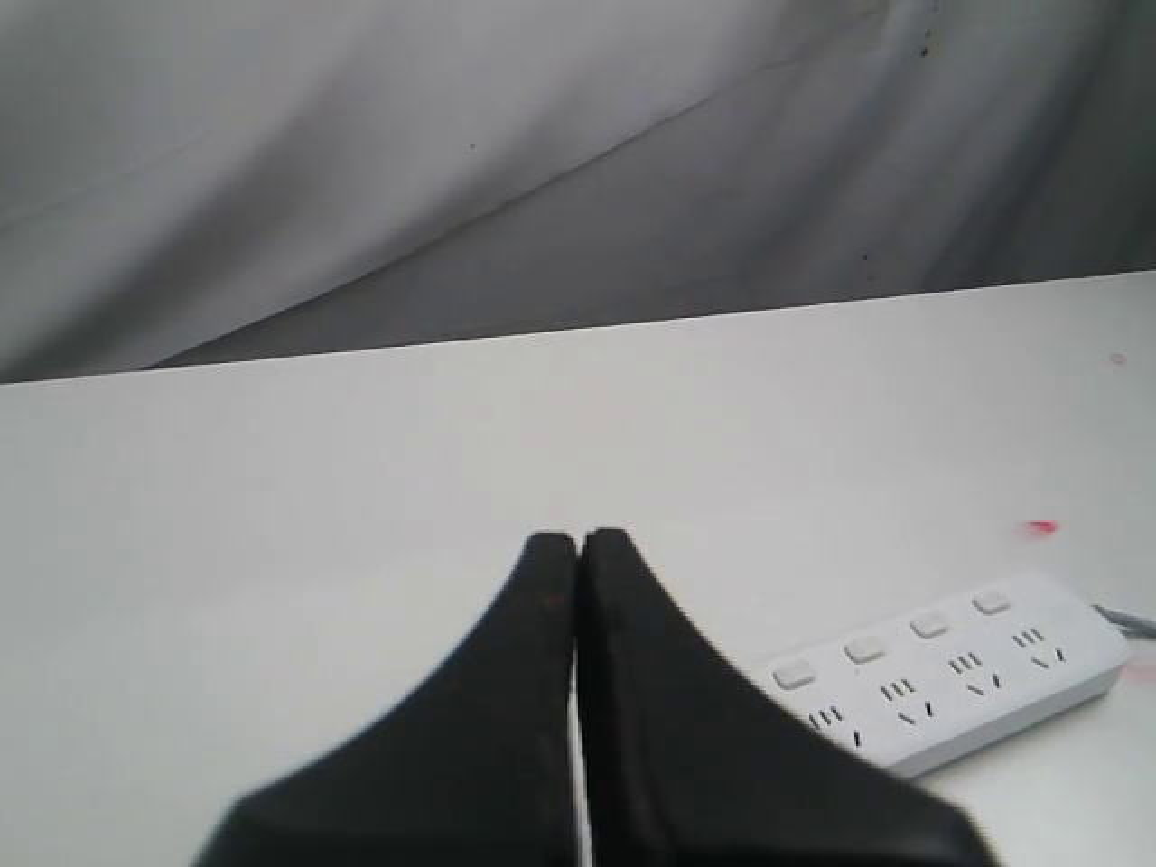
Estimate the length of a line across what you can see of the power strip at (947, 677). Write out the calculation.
True size ≈ 7.3 cm
Edge pixels: (923, 607), (973, 750)
Apparent size = √((973 - 923)² + (750 - 607)²) = 151 px
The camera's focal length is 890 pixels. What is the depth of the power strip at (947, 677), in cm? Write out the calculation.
Distance = focal length · true size / apparent size = 890 · 7.3 / 151 = 43.0 cm
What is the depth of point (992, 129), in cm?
108.5
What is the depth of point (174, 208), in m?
0.835
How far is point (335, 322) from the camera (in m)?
0.955
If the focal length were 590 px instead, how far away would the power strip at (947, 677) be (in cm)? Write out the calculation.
Distance = focal length · true size / apparent size = 590 · 7.3 / 151 = 28.5 cm
